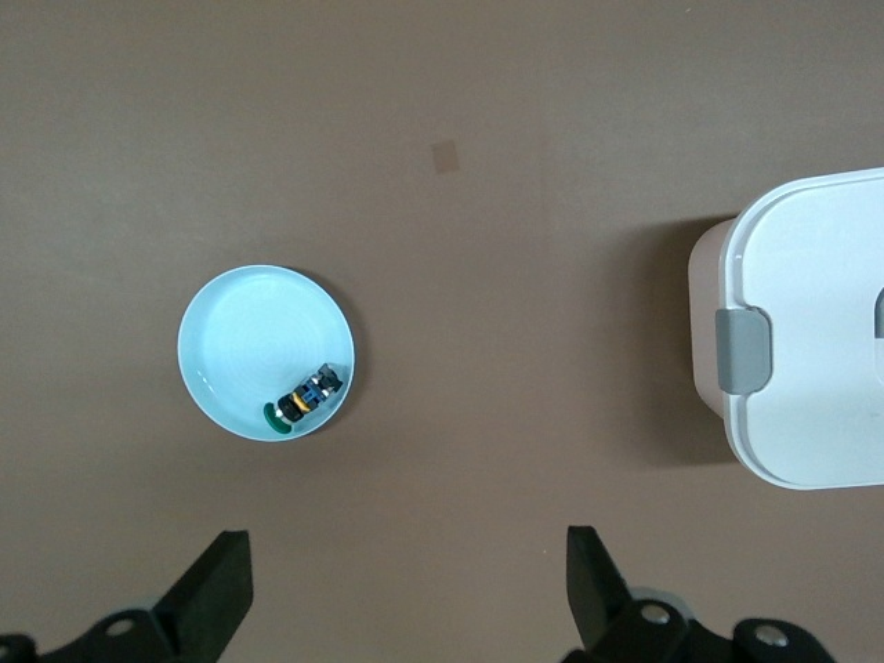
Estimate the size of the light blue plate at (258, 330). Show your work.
Real size ≈ 18.4 cm
Edges: (202, 289), (329, 416)
Apparent size = √((329 − 202)² + (416 − 289)²) = 180 px
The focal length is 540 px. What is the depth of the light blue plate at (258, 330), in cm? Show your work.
Distance = focal length × real size / apparent size = 540 × 18.4 / 180 = 55.2 cm
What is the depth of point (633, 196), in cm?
52.4
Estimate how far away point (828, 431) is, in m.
0.396
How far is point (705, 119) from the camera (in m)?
0.510
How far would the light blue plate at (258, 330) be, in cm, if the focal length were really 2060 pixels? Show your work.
Distance = focal length × real size / apparent size = 2060 × 18.4 / 180 = 210.6 cm
